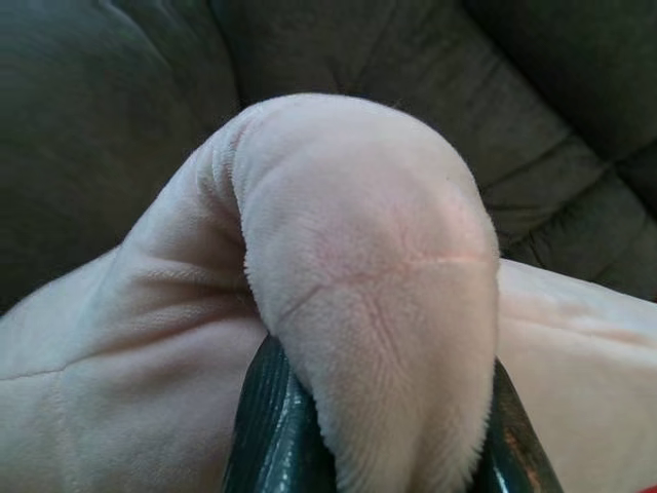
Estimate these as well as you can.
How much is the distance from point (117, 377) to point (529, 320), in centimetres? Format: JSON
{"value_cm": 11}
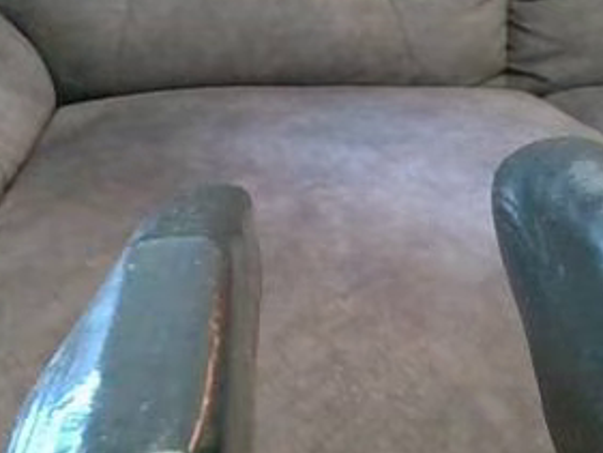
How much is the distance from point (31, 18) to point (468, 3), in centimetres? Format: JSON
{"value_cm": 41}
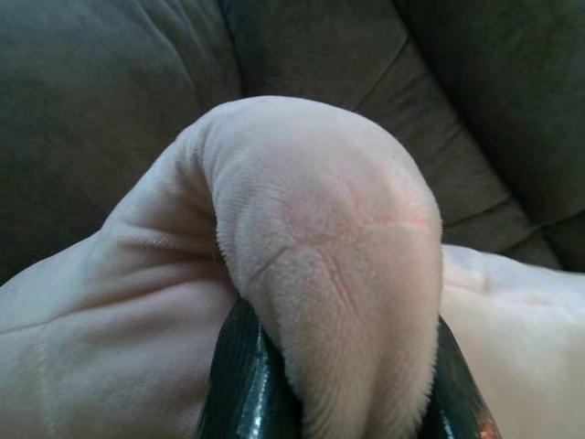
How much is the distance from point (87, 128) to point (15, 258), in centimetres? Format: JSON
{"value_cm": 11}
